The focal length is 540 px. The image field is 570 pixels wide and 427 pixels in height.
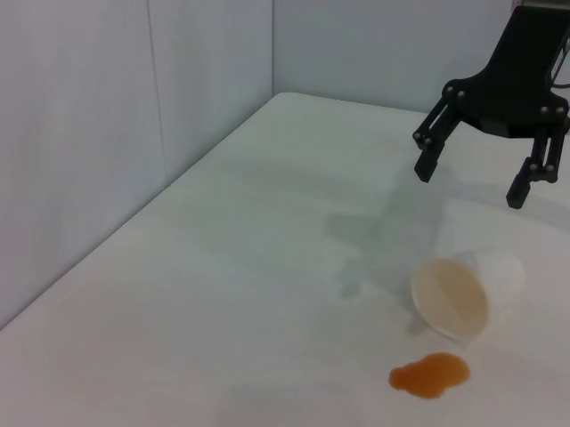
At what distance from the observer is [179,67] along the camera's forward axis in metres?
0.65

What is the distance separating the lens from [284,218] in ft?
2.06

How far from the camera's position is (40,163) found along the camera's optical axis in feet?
1.54

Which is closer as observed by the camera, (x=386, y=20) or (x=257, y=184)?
(x=257, y=184)

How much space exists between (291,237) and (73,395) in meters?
0.27

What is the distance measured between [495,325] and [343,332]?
13.9 centimetres

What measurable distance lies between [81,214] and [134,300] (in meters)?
0.11

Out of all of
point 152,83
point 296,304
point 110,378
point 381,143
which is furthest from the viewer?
point 381,143

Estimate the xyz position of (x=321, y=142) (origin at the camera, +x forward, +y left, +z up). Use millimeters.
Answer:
(808, -64, 109)

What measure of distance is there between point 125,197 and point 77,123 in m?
0.12

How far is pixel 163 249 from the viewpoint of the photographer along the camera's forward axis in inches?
22.40

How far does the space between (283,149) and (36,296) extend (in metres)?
0.40

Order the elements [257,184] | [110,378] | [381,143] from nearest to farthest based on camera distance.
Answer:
[110,378], [257,184], [381,143]

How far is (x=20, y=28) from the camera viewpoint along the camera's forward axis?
41.8 cm

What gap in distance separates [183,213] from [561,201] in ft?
1.52

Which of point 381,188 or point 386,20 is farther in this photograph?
point 386,20

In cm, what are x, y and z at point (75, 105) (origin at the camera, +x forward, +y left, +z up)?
(49.5, 18.4, 10.0)

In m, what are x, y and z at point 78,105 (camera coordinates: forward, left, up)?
(0.499, 0.182, 0.101)

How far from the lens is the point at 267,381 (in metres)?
0.43

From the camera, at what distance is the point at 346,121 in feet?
2.89

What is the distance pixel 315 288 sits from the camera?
1.716 ft

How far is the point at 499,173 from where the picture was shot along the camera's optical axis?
740mm

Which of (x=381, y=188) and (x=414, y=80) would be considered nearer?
(x=381, y=188)
